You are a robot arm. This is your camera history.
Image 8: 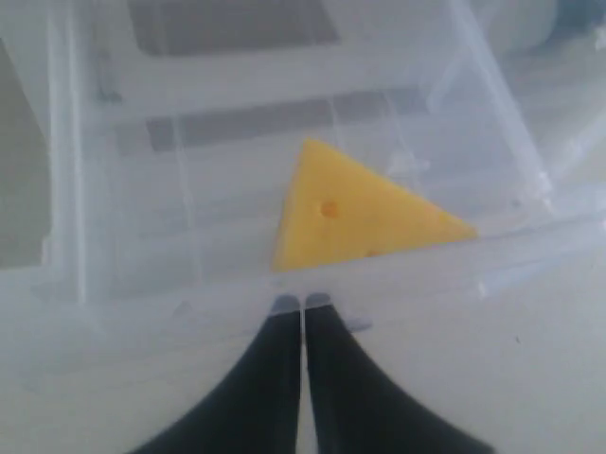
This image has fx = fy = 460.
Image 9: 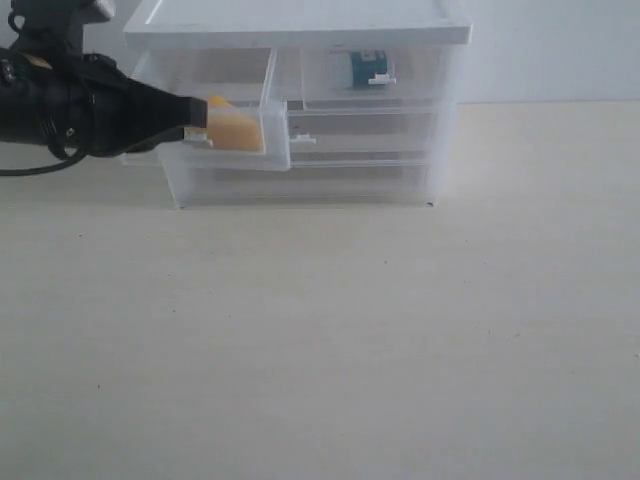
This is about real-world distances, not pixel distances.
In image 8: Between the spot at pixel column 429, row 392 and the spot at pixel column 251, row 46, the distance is 0.251 meters.
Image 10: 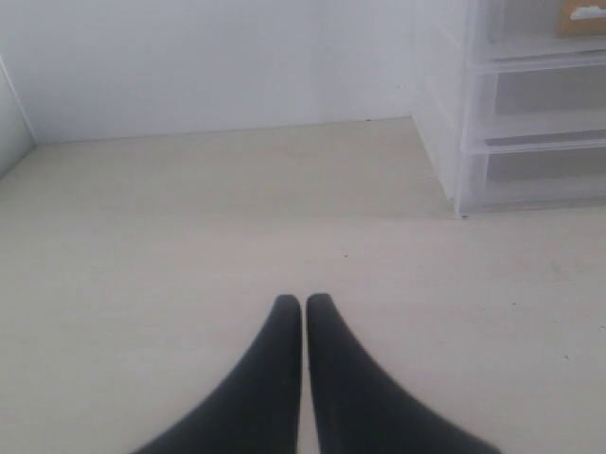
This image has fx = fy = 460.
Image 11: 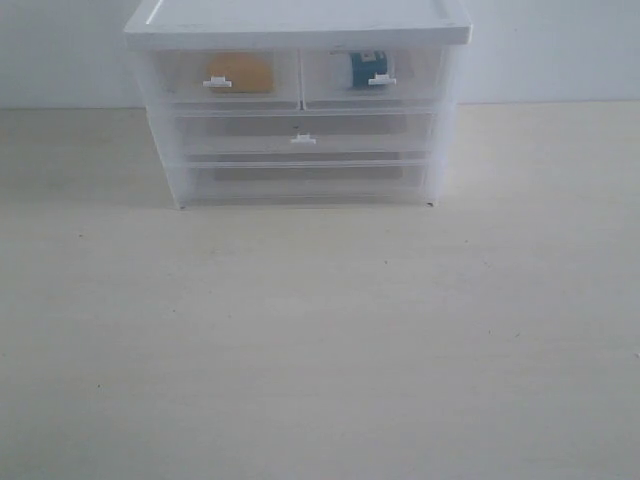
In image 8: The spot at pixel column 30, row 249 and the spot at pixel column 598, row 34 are 0.362 meters apart.
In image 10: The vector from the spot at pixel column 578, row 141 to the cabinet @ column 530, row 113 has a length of 0.053 meters.
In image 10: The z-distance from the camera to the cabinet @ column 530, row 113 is 0.423 meters.
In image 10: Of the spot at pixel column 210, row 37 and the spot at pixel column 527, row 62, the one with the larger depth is the spot at pixel column 210, row 37.
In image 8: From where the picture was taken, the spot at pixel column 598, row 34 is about 0.236 meters away.
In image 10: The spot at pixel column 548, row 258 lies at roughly 0.408 meters from the camera.
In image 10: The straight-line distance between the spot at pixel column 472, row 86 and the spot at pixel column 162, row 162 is 0.412 meters.
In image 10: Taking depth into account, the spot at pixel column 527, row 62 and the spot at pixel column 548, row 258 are 0.168 meters apart.
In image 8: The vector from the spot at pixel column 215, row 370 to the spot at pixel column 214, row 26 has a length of 0.210 meters.
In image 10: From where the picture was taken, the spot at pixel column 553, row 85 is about 0.408 meters away.
